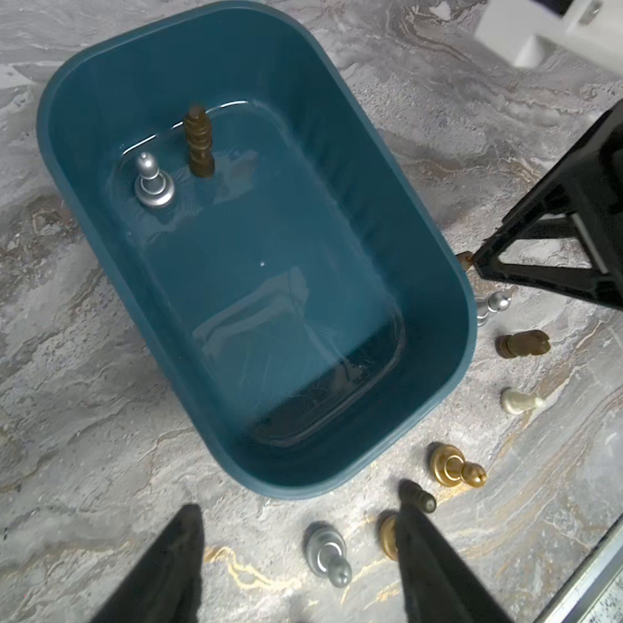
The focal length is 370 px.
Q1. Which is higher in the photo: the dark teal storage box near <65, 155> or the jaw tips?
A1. the dark teal storage box near <65, 155>

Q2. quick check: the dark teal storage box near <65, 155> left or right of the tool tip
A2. left

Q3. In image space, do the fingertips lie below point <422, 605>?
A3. no

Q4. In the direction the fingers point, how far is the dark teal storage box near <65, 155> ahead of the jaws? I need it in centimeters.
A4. 14.4

